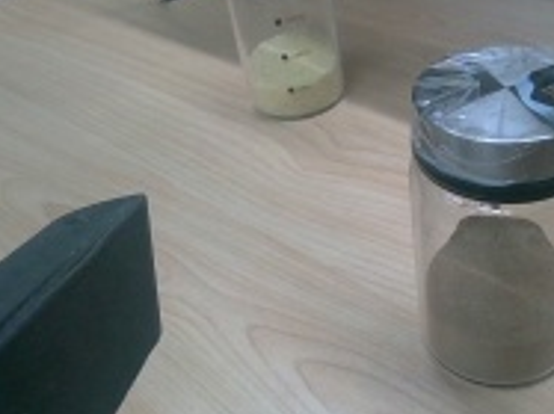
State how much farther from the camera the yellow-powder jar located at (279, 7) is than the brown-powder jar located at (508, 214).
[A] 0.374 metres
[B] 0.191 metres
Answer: B
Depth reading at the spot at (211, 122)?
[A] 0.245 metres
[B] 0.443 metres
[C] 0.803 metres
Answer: B
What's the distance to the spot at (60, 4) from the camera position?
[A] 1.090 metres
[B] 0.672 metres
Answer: B
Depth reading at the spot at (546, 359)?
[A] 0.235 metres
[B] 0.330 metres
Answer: A
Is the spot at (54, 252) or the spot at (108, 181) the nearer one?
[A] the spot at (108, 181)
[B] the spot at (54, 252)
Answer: B
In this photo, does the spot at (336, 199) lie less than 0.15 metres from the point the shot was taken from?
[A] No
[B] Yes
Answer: A
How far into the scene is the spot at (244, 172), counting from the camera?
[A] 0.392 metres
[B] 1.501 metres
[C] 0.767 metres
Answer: A
